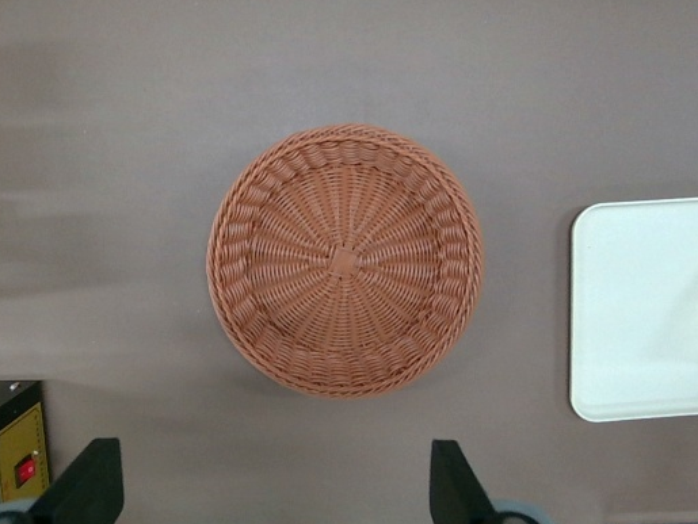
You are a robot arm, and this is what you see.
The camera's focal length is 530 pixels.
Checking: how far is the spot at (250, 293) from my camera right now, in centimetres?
59.1
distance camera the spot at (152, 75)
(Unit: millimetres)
578
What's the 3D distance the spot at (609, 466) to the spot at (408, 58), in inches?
21.9
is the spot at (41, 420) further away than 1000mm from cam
No
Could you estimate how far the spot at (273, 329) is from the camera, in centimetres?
59.9
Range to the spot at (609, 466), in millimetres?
670
